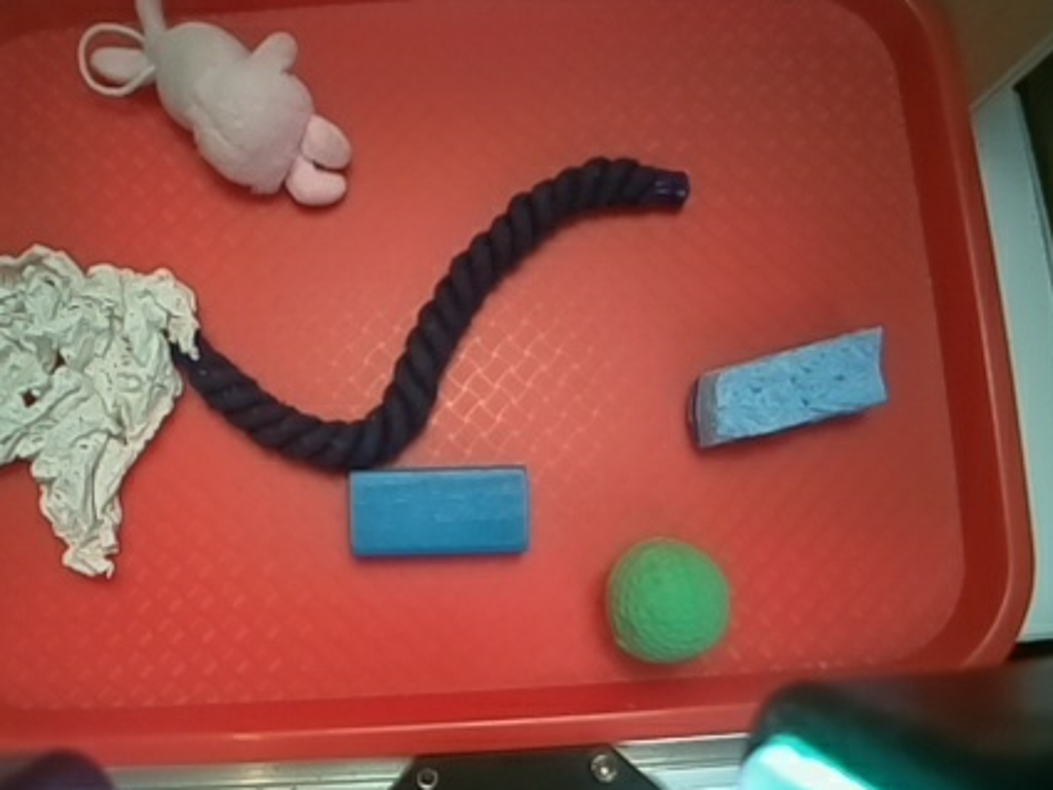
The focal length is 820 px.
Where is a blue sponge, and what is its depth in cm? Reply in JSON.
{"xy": [790, 388], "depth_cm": 28.1}
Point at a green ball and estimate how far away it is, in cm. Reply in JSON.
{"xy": [666, 602], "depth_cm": 25.9}
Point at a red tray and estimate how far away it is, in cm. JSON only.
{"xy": [445, 699], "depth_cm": 28.7}
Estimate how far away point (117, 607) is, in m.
0.292
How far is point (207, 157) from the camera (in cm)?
30.0
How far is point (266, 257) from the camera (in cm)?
30.6
